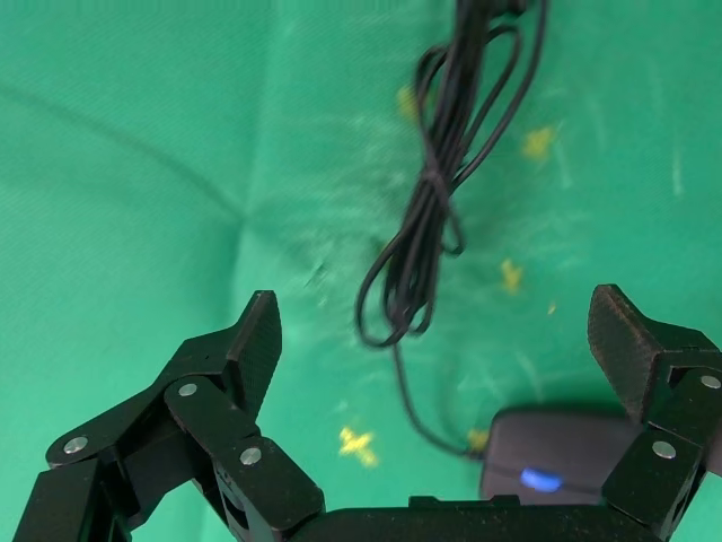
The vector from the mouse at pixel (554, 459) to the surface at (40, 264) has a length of 0.24 m.
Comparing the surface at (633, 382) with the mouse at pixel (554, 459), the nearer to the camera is the surface at (633, 382).
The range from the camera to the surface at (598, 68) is 0.21 m.
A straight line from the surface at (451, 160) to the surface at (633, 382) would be 0.12 m long.
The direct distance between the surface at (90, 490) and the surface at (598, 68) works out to 0.24 m.
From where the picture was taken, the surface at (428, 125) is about 0.21 m away.
